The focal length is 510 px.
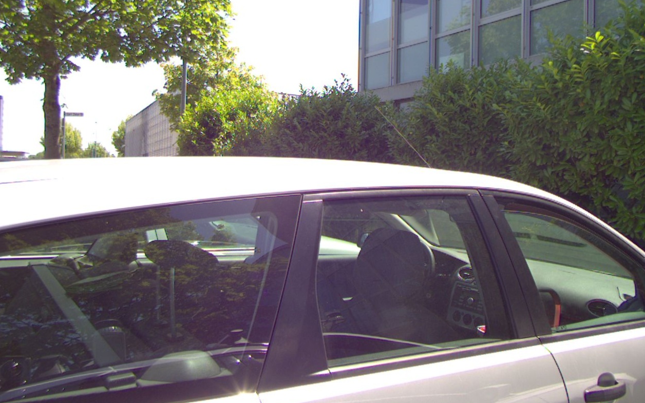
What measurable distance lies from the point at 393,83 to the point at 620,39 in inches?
312

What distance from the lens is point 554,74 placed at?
5465mm

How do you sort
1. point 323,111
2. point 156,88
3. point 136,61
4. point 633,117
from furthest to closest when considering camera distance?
1. point 156,88
2. point 136,61
3. point 323,111
4. point 633,117

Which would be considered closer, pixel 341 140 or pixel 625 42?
pixel 625 42

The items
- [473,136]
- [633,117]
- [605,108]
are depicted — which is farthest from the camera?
[473,136]

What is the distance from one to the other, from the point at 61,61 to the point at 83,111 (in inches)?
354

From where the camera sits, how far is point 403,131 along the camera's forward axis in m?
8.31

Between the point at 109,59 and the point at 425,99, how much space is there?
24.6 ft

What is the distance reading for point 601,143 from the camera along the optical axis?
5093 mm

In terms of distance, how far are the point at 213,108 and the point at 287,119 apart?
151 inches

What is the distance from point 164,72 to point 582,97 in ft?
53.4

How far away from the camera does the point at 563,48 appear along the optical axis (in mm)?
5351

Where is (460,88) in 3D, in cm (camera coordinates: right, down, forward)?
(193, -153, 718)

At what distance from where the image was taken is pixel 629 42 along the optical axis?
5.07 meters

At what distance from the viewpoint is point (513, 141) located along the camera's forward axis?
19.5 ft

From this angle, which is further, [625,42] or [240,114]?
[240,114]

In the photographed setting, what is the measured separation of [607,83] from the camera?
4.97 meters

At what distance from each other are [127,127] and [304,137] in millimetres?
65717

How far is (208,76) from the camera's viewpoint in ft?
69.3

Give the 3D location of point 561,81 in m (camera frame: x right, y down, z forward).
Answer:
(2.53, -1.23, 5.51)

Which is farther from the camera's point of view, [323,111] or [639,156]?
[323,111]

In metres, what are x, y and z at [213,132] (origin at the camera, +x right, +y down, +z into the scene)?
(-2.76, -1.68, 12.52)

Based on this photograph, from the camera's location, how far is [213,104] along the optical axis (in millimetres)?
12743
